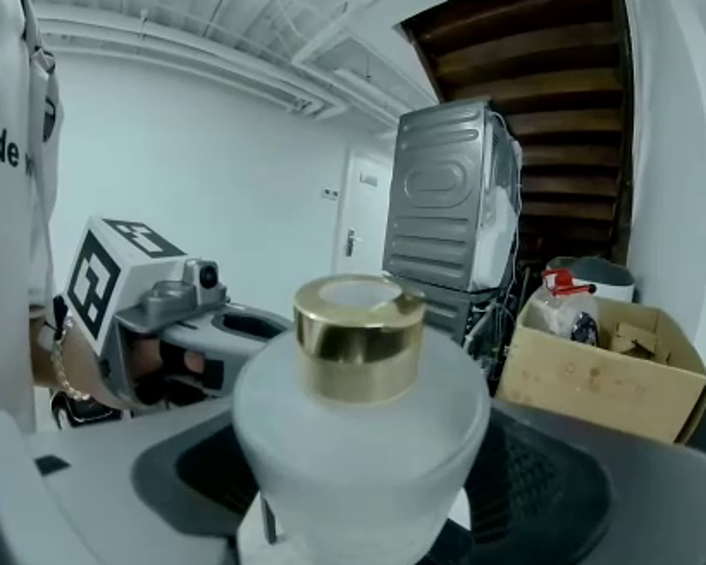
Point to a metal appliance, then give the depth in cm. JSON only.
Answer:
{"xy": [452, 216], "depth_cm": 104.9}

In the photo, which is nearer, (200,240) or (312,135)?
(200,240)

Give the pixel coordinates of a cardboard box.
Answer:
[606, 355]

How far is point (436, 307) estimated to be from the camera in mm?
1121

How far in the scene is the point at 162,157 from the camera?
1676mm

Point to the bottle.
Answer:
(360, 440)

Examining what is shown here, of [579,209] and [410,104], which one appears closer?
[579,209]

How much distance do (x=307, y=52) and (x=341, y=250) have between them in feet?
6.463

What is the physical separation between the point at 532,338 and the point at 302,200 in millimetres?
2396

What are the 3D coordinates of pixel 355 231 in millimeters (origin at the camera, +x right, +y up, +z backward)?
(28, 601, -3037)

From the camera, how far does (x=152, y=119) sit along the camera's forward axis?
154.6 centimetres

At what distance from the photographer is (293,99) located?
2125mm

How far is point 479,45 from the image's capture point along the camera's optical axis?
3.916ft

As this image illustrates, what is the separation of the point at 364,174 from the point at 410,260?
211.7 centimetres

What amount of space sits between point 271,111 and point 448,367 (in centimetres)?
274.6

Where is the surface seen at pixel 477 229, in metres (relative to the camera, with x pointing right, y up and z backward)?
(0.507, 0.213, -0.981)

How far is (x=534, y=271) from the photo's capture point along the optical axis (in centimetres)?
211.7

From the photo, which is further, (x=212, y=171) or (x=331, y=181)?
(x=331, y=181)

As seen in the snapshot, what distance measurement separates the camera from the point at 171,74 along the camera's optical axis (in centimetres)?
151.8

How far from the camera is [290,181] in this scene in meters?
2.423
